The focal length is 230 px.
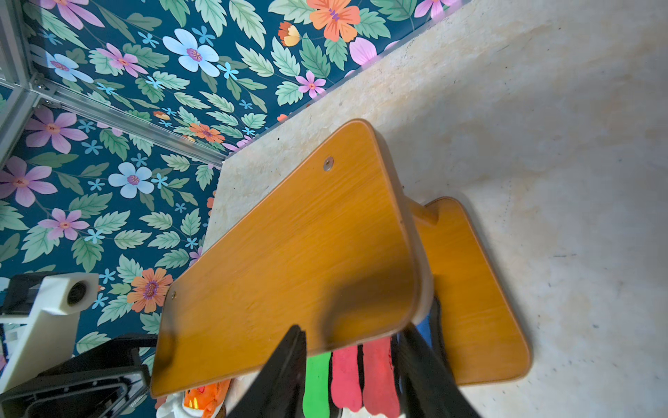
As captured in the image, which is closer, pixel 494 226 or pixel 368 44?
pixel 494 226

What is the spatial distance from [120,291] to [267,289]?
0.71m

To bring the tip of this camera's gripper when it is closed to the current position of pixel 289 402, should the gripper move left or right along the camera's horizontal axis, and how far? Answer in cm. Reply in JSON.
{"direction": "left", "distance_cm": 1.9}

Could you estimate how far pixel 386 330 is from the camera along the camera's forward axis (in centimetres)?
7.9

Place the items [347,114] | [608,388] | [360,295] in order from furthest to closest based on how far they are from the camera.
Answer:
[347,114] > [608,388] > [360,295]

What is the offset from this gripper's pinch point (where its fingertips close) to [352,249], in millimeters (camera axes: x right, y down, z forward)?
(3, -33, 1)

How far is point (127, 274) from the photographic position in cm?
60.3

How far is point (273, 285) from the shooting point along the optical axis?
12.9 centimetres

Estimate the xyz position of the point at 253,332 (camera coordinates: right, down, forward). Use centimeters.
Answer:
(-5.1, 6.8, 13.1)

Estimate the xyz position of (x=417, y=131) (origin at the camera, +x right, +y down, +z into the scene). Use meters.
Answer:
(0.085, -0.079, 0.273)

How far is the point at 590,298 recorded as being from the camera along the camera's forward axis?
0.494 ft

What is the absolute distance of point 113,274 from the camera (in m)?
0.58

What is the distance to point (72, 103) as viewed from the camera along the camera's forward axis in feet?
1.81

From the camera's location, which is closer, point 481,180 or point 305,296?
point 305,296

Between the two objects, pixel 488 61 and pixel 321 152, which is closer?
pixel 321 152

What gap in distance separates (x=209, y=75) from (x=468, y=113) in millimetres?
484

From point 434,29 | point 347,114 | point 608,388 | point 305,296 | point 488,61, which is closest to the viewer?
point 305,296

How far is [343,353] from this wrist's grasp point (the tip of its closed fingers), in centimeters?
15.8

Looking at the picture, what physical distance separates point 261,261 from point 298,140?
34.4 cm

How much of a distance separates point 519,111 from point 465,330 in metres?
0.18

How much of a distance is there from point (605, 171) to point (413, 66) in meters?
0.22

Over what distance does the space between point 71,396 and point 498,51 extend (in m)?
0.44

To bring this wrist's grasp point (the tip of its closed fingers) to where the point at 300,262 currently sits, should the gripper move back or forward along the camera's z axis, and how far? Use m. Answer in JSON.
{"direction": "forward", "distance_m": 0.022}

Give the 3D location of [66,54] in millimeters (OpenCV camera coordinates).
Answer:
(-534, -266, 449)

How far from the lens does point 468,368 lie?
17.7 cm

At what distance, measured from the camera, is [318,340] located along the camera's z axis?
98 millimetres

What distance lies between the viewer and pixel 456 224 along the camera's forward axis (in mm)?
209
